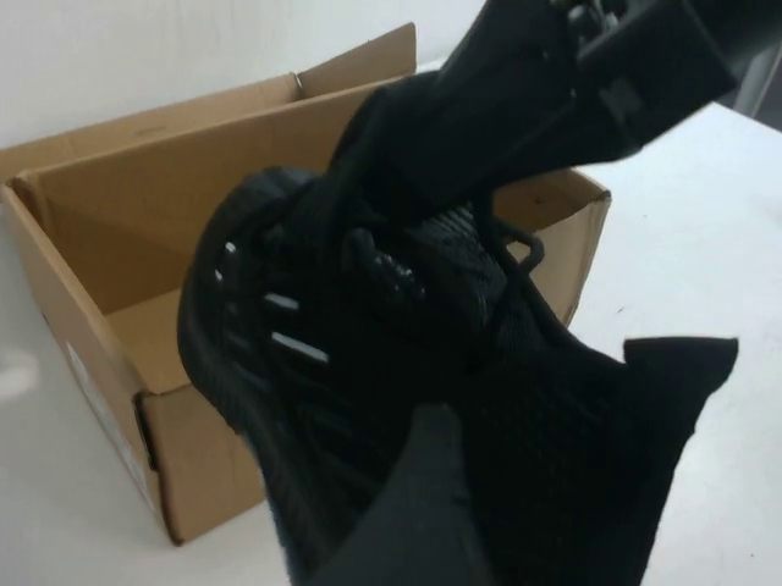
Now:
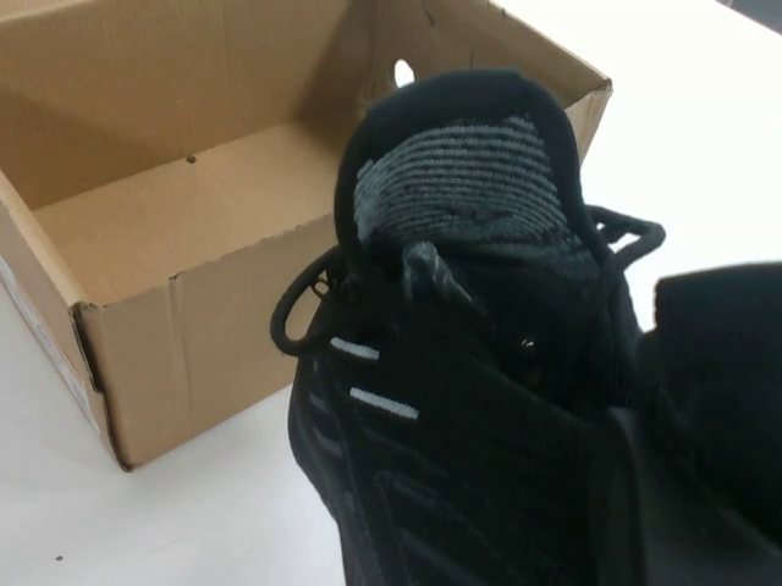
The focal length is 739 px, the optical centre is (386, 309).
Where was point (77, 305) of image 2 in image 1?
[139, 394]
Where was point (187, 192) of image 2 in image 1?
hidden
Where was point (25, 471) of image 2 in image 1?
[88, 546]
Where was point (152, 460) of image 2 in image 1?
[198, 537]
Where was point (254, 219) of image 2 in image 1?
hidden
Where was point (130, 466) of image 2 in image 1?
[180, 541]
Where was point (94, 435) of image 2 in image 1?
[149, 514]
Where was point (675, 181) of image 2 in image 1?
[688, 278]
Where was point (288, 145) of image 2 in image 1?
hidden
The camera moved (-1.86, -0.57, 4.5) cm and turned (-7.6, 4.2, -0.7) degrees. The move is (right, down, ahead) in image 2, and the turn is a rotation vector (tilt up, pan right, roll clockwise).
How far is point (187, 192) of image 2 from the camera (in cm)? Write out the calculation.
In image 1: hidden, so can't triangulate
Depth ~ 49.7 cm
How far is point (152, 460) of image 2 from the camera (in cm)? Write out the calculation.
In image 1: (198, 537)
Lens distortion: small
Corrected for the turn = (198, 537) rotated by (7.6, -4.2, 0.7) degrees = (144, 434)
Parallax in y = 434 - 460 = -26 px
Pixels from centre = 434 - 309 = 125 px
Depth = (focal length * move down - pixels from centre * move ahead) / parallax = (739 * (-0.57) - 125 * 4.5) / (-26) = (-421.23 - 562.5) / (-26) = -983.73 / (-26) = 37.8 cm
